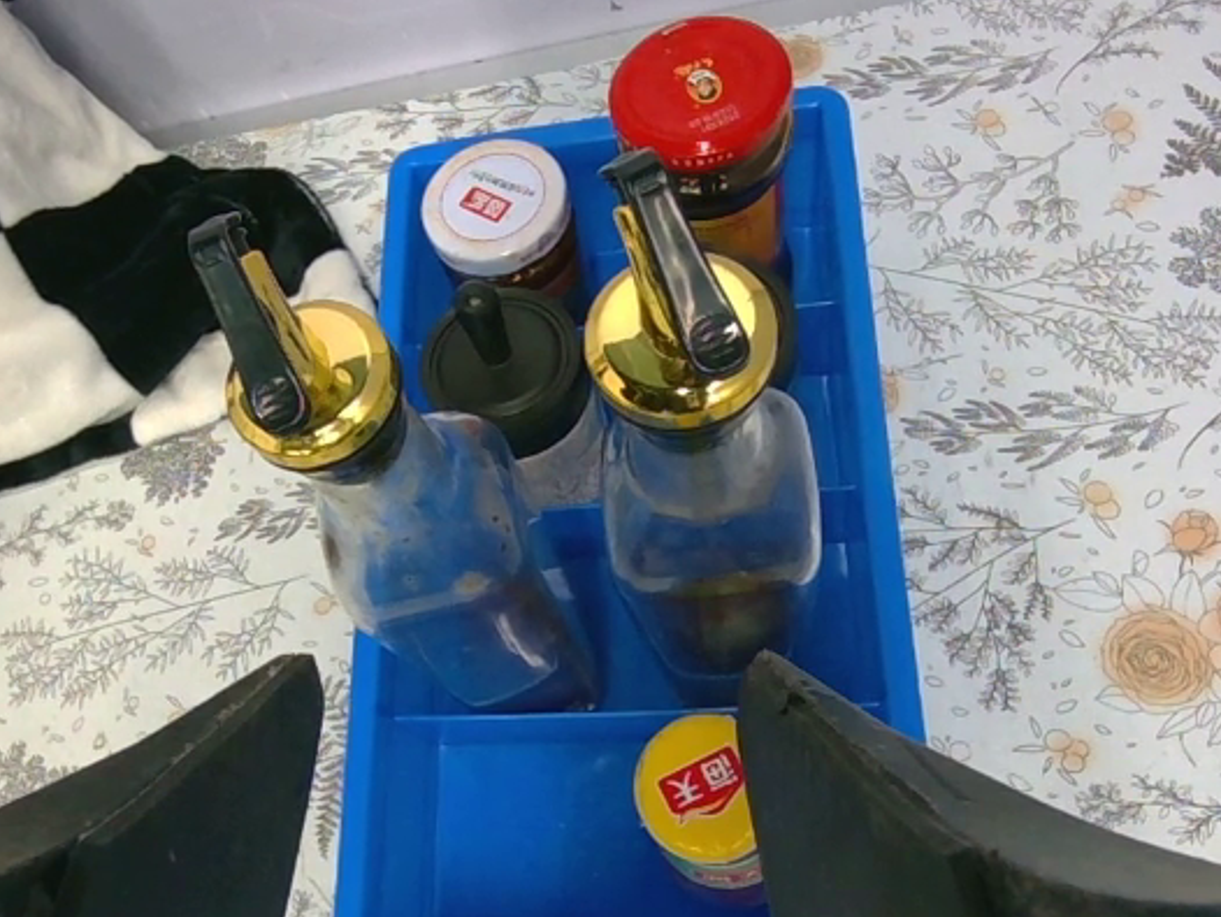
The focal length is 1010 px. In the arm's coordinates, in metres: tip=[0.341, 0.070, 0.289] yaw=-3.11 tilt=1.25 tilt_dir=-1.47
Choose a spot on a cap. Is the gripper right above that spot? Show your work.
Cap: at (502, 351)
Going straight down, the gripper lands at: (688, 837)
Offset right in the picture ≈ -0.046 m
Offset up in the picture ≈ 0.159 m
Picture right, in the arm's axes = (cos(yaw), sin(yaw)) = (cos(-3.11), sin(-3.11)) = (-1.000, -0.032)
Picture up, in the arm's axes = (-sin(yaw), cos(yaw)) = (0.032, -1.000)
Move = offset right · picture right + offset up · picture up = -0.046 · (-1.000, -0.032) + 0.159 · (0.032, -1.000) = (0.051, -0.158) m
Target = tip + move = (0.341, 0.070) + (0.051, -0.158) = (0.392, -0.088) m
Distance to move = √(0.051² + (-0.158)²) = 0.166 m
Lined up (within 0.02 m)? 0.166 ≥ 0.02, so no
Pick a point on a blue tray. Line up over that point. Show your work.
Blue tray: at (509, 883)
Going straight down, the gripper lands at: (688, 837)
Offset right in the picture ≈ -0.073 m
Offset up in the picture ≈ -0.017 m
Picture right, in the arm's axes = (cos(yaw), sin(yaw)) = (cos(-3.11), sin(-3.11)) = (-1.000, -0.032)
Picture up, in the arm's axes = (-sin(yaw), cos(yaw)) = (0.032, -1.000)
Move = offset right · picture right + offset up · picture up = -0.073 · (-1.000, -0.032) + (-0.017) · (0.032, -1.000) = (0.072, 0.019) m
Target = tip + move = (0.341, 0.070) + (0.072, 0.019) = (0.413, 0.089) m
Distance to move = √(0.072² + 0.019²) = 0.074 m
Already lined up (within 0.02 m)? 0.074 ≥ 0.02, so no
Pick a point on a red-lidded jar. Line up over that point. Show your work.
Red-lidded jar: at (702, 89)
Going straight down, the gripper lands at: (688, 837)
Offset right in the picture ≈ 0.032 m
Offset up in the picture ≈ 0.245 m
Picture right, in the arm's axes = (cos(yaw), sin(yaw)) = (cos(-3.11), sin(-3.11)) = (-1.000, -0.032)
Picture up, in the arm's axes = (-sin(yaw), cos(yaw)) = (0.032, -1.000)
Move = offset right · picture right + offset up · picture up = 0.032 · (-1.000, -0.032) + 0.245 · (0.032, -1.000) = (-0.024, -0.246) m
Target = tip + move = (0.341, 0.070) + (-0.024, -0.246) = (0.317, -0.176) m
Distance to move = √((-0.024)² + (-0.246)²) = 0.247 m
Already lined up (within 0.02 m)? 0.247 ≥ 0.02, so no
